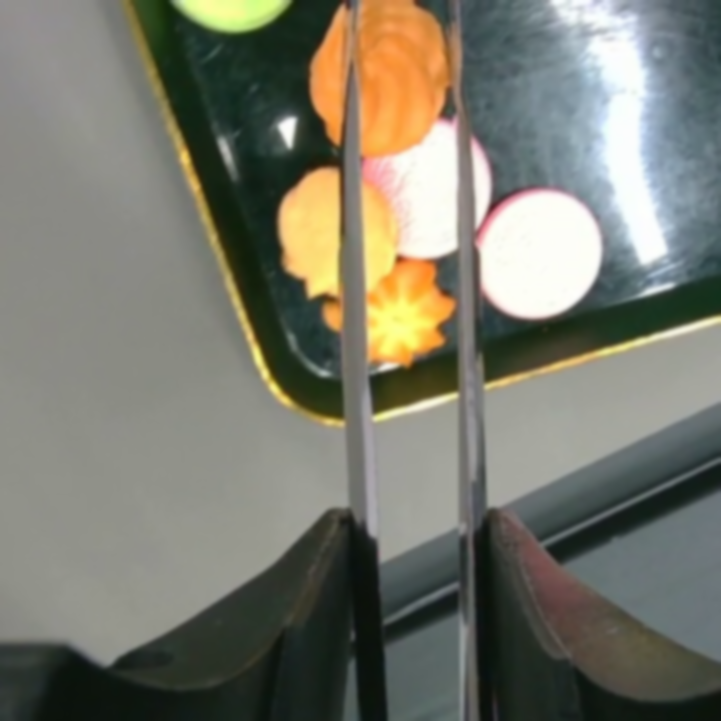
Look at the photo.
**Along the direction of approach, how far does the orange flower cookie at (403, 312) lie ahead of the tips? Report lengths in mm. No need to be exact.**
109 mm

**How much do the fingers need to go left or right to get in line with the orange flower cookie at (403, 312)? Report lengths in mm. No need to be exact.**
6 mm to the left

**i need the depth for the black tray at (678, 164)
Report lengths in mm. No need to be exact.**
247 mm

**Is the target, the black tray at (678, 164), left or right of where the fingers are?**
right

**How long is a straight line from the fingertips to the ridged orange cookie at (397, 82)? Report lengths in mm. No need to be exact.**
113 mm

